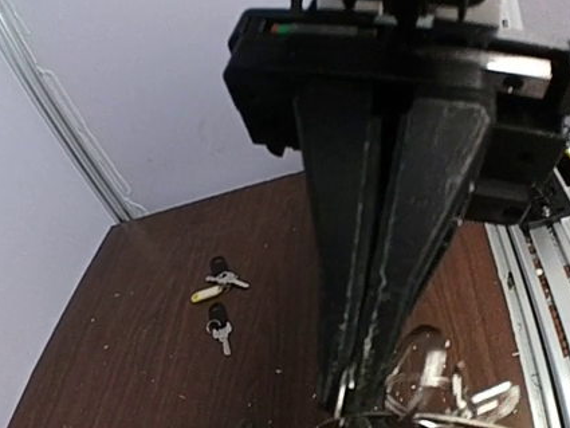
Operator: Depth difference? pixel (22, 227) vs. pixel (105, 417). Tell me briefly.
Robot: The additional distance from the camera to pixel (22, 227), beyond pixel (105, 417), is 8.0in.
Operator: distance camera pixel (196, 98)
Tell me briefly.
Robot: The distance from the camera to pixel (196, 98) is 30.5in.
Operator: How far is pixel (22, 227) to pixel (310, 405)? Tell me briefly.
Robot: Between pixel (22, 227) and pixel (310, 405), the distance is 23.2in.
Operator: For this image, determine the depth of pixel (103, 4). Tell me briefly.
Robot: In camera coordinates, pixel (103, 4) has a depth of 26.7in.
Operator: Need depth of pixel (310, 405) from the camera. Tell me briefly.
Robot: The estimated depth of pixel (310, 405) from the camera is 16.4in.
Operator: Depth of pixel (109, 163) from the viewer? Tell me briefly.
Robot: The range from the camera to pixel (109, 163) is 35.3in.
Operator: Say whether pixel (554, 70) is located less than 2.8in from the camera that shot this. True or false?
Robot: False
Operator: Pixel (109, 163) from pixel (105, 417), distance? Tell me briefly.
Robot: A string stretched from pixel (109, 163) to pixel (105, 417) would measure 21.7in.
